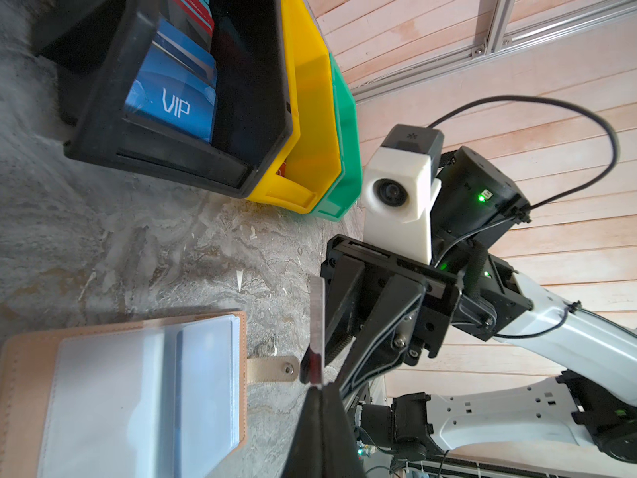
distance camera to the surface at 149,216 ... 18.0 centimetres
the surface at 251,216 depth (from camera) ... 28.4 centimetres
camera depth of the surface at 175,427 ... 16.3 centimetres
closer to camera (the surface at 446,310 vs the surface at 509,250) ... the surface at 446,310
the surface at 458,76 observed depth ... 76.0 centimetres
the surface at 78,126 camera range ... 11.6 centimetres
